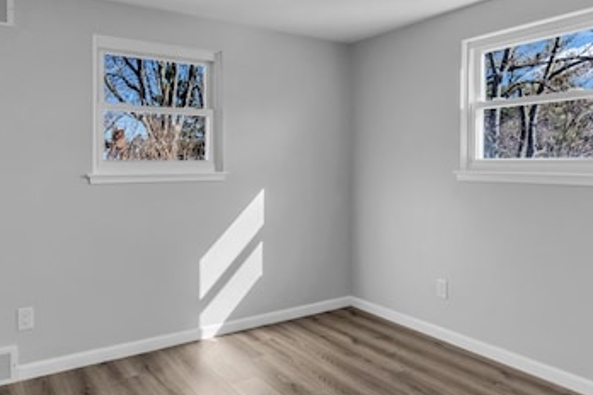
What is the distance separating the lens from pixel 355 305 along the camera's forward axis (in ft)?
14.7

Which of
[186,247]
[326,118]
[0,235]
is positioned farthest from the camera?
[326,118]

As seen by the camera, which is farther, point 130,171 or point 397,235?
point 397,235

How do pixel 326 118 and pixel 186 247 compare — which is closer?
pixel 186 247

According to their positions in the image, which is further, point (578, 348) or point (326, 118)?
point (326, 118)

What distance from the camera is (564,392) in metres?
2.90

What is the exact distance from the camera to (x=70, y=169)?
3.04 m

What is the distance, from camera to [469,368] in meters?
3.21

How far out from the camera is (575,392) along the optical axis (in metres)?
2.91

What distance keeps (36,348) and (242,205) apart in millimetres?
1689

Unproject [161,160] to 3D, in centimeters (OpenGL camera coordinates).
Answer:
(-100, 28, -349)

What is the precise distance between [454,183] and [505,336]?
3.51ft

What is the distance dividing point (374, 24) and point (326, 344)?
247 cm

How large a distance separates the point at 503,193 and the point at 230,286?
2.08 m

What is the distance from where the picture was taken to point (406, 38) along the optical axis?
3.83m

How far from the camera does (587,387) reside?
286cm

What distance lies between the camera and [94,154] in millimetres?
3129

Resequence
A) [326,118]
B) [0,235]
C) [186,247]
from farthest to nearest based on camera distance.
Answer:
[326,118], [186,247], [0,235]

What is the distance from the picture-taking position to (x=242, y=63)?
3.73 meters

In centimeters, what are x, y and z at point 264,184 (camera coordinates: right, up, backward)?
(-27, 11, -393)

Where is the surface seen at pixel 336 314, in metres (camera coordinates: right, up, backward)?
(0.34, -1.01, -4.30)

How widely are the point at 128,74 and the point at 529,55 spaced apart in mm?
2709

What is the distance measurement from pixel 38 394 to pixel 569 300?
312cm
